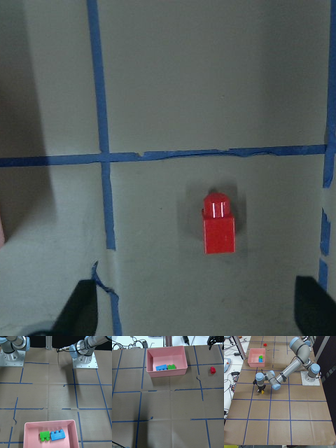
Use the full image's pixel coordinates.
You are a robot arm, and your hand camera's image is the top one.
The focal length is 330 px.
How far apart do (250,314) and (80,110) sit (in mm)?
298

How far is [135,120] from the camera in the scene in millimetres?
334

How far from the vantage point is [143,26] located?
1.035 ft

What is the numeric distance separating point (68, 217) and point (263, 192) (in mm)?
213

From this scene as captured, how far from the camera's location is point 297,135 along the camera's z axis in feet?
1.099

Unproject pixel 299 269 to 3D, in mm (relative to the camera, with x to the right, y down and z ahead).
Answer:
(148, 114, 365)

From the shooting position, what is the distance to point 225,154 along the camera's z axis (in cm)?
34.0

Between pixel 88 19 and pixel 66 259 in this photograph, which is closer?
pixel 88 19

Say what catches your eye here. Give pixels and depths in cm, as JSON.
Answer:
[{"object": "red block", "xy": [217, 226], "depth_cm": 32.4}]

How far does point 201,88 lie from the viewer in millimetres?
327

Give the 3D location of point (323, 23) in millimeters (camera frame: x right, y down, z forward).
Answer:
(150, -140, 312)

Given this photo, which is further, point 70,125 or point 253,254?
point 253,254

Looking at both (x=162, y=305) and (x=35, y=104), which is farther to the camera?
(x=162, y=305)

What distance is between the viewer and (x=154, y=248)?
0.363m

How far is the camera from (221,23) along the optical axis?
12.36 inches

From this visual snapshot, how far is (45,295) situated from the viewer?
1.237ft

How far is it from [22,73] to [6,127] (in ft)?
0.187

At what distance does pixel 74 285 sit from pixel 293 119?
302 millimetres
